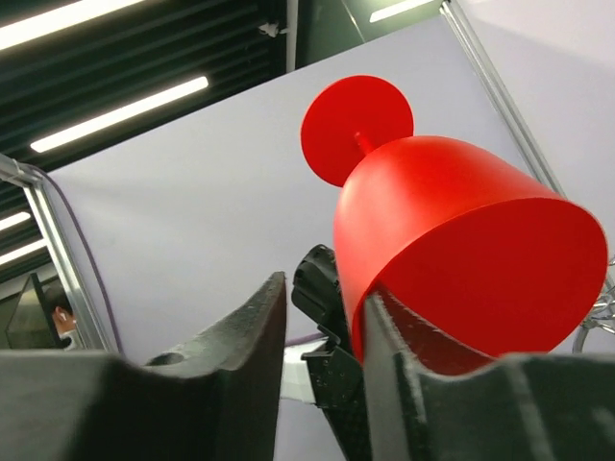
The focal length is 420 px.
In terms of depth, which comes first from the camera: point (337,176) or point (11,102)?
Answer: Point (337,176)
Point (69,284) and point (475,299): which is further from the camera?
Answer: Point (69,284)
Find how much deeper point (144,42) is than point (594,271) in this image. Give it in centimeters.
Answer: Around 236.5 cm
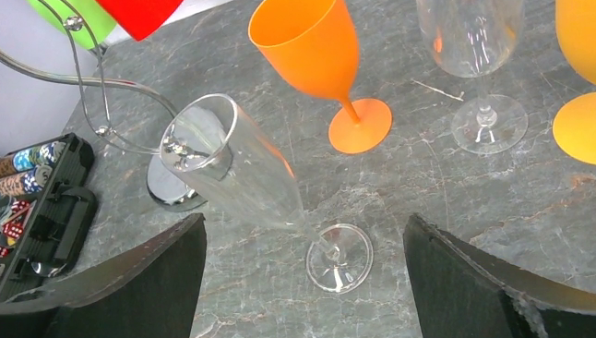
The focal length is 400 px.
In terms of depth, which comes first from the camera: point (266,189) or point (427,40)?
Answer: Point (266,189)
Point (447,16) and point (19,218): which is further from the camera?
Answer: Point (19,218)
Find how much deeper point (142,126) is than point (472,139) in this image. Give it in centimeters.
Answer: Around 29.7 cm
